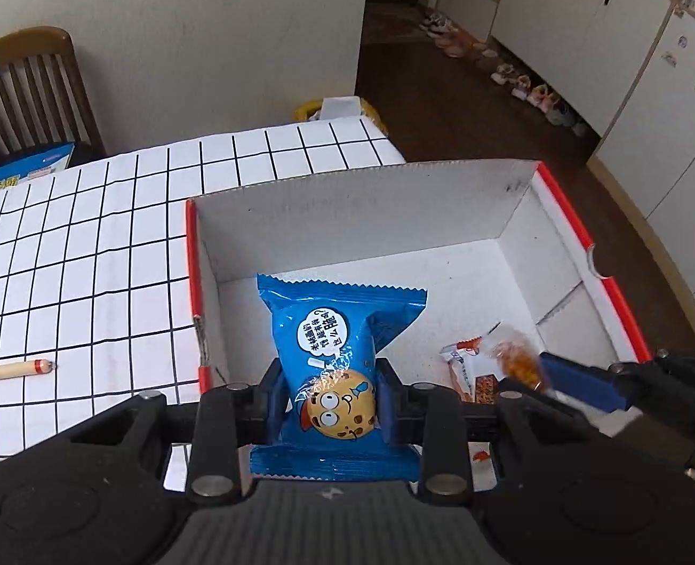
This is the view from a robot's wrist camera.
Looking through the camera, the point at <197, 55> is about 0.913 m away.
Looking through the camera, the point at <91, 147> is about 0.878 m away.
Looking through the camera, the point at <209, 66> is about 0.961 m away.
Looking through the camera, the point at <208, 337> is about 0.214 m away.
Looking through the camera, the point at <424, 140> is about 1.632 m away.
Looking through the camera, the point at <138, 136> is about 1.055 m away.
